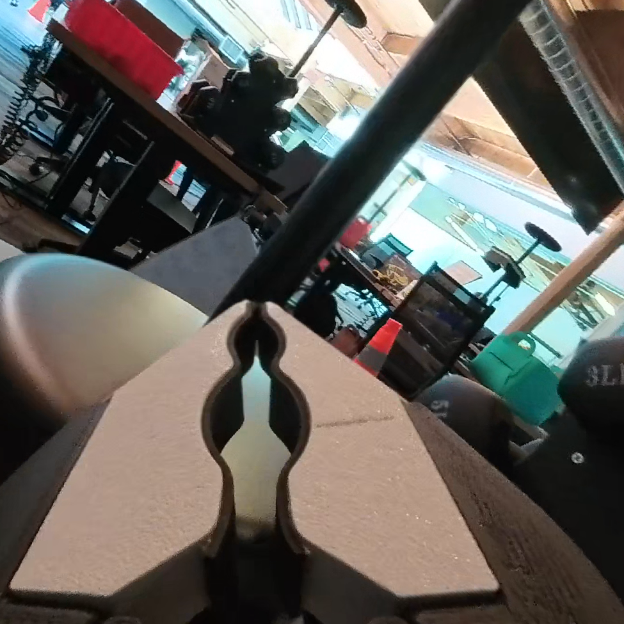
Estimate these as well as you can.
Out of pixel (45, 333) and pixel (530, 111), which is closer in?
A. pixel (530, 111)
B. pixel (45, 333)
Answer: B
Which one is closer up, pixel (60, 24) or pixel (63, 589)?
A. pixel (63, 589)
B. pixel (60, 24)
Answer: A
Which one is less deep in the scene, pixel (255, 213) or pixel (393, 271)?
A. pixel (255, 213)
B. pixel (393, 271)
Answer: A
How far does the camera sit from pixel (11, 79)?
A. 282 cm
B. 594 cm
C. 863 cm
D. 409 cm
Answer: D
